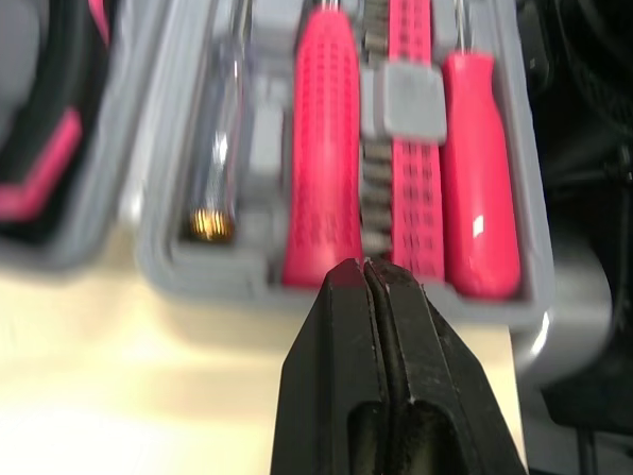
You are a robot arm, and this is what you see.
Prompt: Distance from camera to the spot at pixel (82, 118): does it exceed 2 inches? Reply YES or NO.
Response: YES

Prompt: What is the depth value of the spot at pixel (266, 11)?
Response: About 5.3 inches

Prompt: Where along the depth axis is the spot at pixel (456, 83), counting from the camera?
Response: About 5.3 inches

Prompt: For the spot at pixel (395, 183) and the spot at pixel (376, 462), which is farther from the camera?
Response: The spot at pixel (395, 183)

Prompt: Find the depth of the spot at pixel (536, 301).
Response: About 4.5 inches

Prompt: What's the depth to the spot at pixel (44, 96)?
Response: About 4.2 inches

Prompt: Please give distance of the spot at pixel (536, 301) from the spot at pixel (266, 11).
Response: About 4.8 inches

